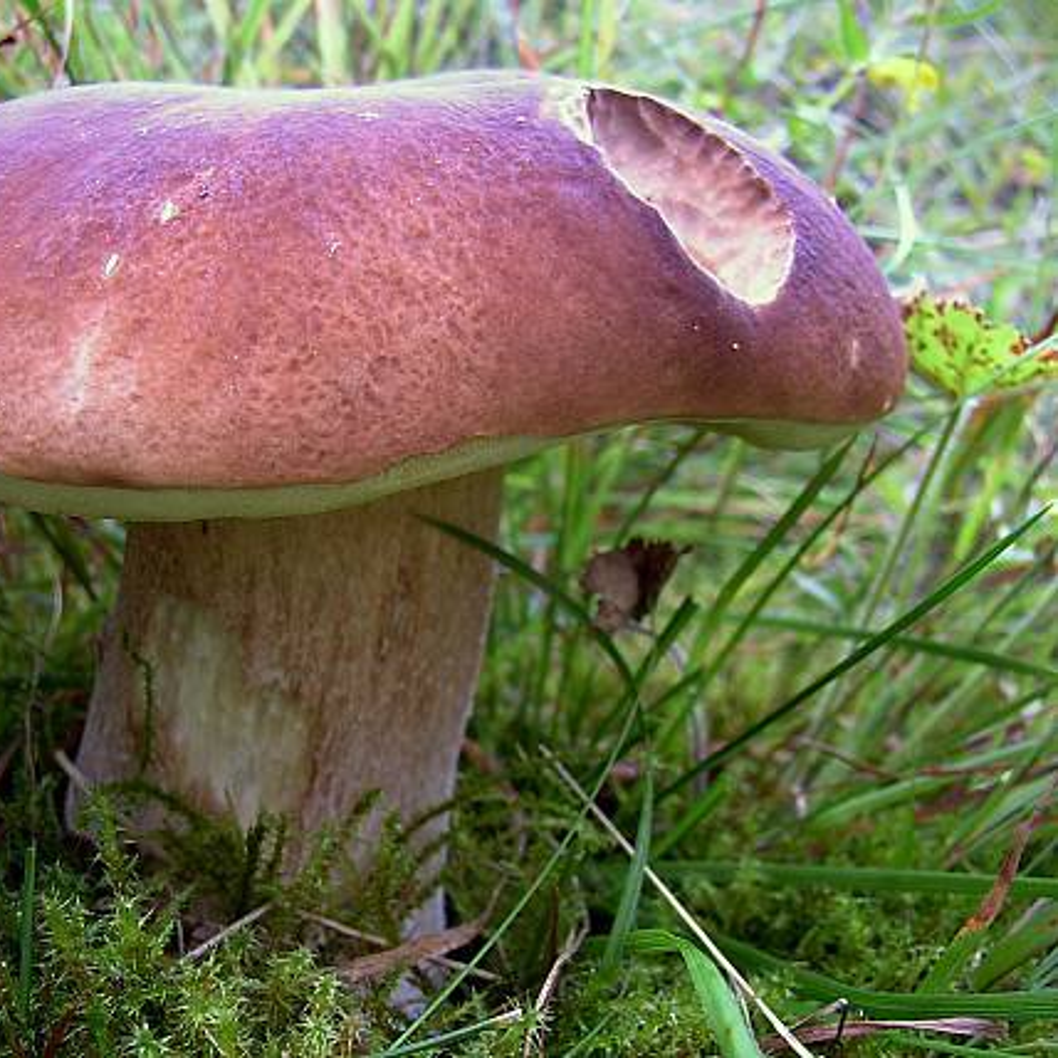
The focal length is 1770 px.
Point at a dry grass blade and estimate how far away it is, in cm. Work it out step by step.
Pixel: (409, 952)
Endpoints: (339, 977), (483, 928)
Size in pixels = sqrt((483 - 339)^2 + (977 - 928)^2) = 152 px
Actual size: about 2.5 cm
Distance = focal length * actual size / size in pixels = 1770 * 2.5 / 152 = 29.1 cm
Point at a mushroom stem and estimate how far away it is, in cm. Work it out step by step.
Pixel: (300, 658)
Endpoints: (82, 742), (488, 594)
Size in pixels = sqrt((488 - 82)^2 + (742 - 594)^2) = 432 px
Actual size: about 7.2 cm
Distance = focal length * actual size / size in pixels = 1770 * 7.2 / 432 = 29.5 cm
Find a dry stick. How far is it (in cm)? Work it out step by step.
Pixel: (386, 943)
Endpoints: (297, 913), (498, 980)
Size in pixels = sqrt((498 - 297)^2 + (980 - 913)^2) = 212 px
Actual size: about 3.4 cm
Distance = focal length * actual size / size in pixels = 1770 * 3.4 / 212 = 28.4 cm
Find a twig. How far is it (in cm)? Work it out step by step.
Pixel: (228, 933)
Endpoints: (184, 960), (273, 905)
Size in pixels = sqrt((273 - 184)^2 + (960 - 905)^2) = 105 px
Actual size: about 1.6 cm
Distance = focal length * actual size / size in pixels = 1770 * 1.6 / 105 = 27.0 cm
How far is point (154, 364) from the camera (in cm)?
22.3
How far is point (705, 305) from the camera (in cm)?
24.4
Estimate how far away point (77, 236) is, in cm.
23.3
